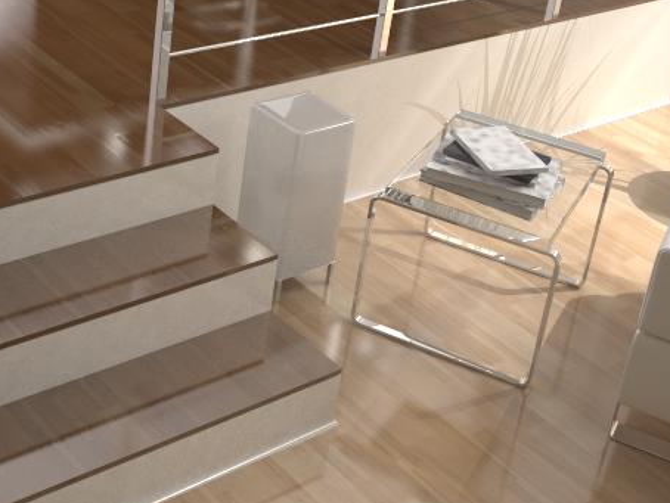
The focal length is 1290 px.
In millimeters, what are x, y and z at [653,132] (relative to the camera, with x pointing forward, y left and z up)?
(4538, -1101, 419)

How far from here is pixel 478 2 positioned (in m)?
4.11

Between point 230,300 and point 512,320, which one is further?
point 512,320

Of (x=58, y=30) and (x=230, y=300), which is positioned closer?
(x=230, y=300)

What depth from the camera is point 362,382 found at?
3.07m

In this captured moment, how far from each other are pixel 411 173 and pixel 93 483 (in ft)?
3.62

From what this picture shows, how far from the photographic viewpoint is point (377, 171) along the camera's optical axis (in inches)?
151

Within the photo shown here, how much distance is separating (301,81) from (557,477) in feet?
4.00

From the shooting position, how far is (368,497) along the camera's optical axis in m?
2.74

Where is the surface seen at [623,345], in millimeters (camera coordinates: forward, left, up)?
(3362, -724, -231)

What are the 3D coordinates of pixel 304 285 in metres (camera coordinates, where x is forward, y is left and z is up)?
(3.39, 0.08, -0.08)

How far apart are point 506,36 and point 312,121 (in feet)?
3.50

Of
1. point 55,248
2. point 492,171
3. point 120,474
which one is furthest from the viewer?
point 492,171

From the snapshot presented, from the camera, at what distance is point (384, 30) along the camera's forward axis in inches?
141

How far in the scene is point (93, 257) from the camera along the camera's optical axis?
110 inches

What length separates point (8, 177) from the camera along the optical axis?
108 inches

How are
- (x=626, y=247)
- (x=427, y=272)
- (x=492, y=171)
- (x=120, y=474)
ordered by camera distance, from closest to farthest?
(x=120, y=474), (x=492, y=171), (x=427, y=272), (x=626, y=247)

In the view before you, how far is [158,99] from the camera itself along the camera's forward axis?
315 cm

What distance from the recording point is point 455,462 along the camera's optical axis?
9.44 ft

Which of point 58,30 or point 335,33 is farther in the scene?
point 335,33

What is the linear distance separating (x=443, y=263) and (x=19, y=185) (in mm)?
1304

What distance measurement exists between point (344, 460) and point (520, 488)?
0.37m

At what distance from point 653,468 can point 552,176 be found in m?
0.69
